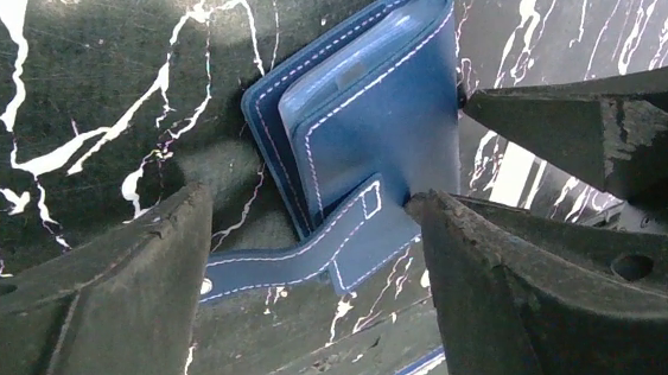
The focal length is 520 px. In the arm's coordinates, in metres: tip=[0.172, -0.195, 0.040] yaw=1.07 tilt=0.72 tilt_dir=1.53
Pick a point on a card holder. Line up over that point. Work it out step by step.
Card holder: at (350, 110)
Spot straight below the gripper: (306, 183)
Gap right in the image ≈ 0.014 m
Gap up in the image ≈ 0.019 m
Image right, in the arm's axes = (cos(yaw), sin(yaw)) = (cos(1.07), sin(1.07)) = (0.480, 0.877)
Image up, in the arm's axes = (-sin(yaw), cos(yaw)) = (-0.877, 0.480)
Move = gap right * image right + gap up * image up = 0.014 * (0.480, 0.877) + 0.019 * (-0.877, 0.480) = (-0.010, 0.021) m
New position = tip + move = (0.172, -0.195) + (-0.010, 0.021) = (0.162, -0.174) m
Length of the move = sqrt((-0.010)^2 + 0.021^2) = 0.023 m
Lined up to begin with (within 0.02 m)? 0.023 >= 0.02, so no
